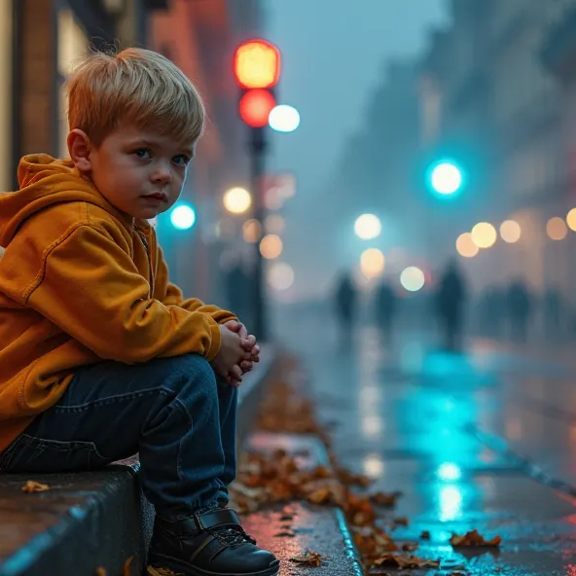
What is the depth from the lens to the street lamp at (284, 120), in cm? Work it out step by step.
Edge pixels: (268, 118), (300, 118)
True size across the line of sight ~ 29.7 cm
Apparent size = 300 - 268 = 32 px
Focal length ~ 1140 px
Distance from the camera = focal length * true size / apparent size = 1140 * 29.7 / 32 = 1058.1 cm
